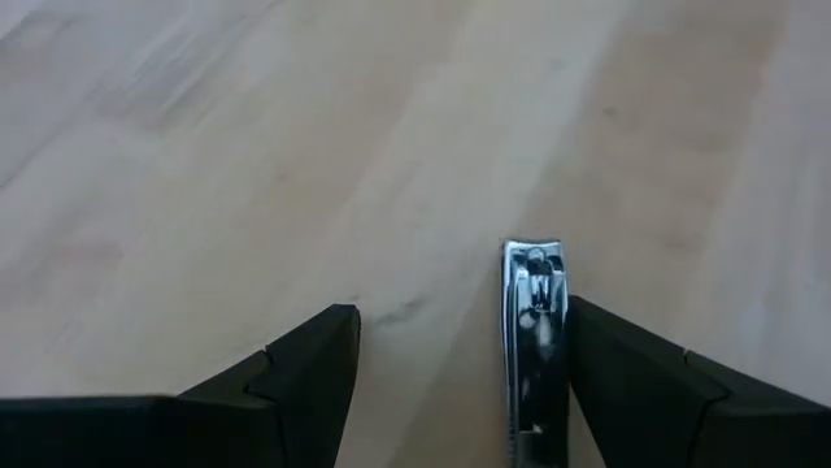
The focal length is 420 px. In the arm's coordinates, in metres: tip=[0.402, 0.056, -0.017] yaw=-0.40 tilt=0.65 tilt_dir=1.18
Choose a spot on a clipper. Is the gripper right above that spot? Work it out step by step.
Clipper: pixel (533, 341)
Spot straight below the gripper: (457, 312)
Offset right in the image ≈ 0.017 m
Offset up in the image ≈ -0.008 m
Image right, in the arm's axes = (cos(yaw), sin(yaw)) = (cos(-0.40), sin(-0.40)) = (0.921, -0.389)
Image up, in the arm's axes = (-sin(yaw), cos(yaw)) = (0.389, 0.921)
Move = offset right × image right + offset up × image up = 0.017 × (0.921, -0.389) + (-0.008) × (0.389, 0.921) = (0.013, -0.014) m
New position = tip + move = (0.402, 0.056) + (0.013, -0.014) = (0.415, 0.042) m
Length of the move = √(0.013² + (-0.014)²) = 0.019 m
Lined up (within 0.02 m)? 0.019 < 0.02, so yes
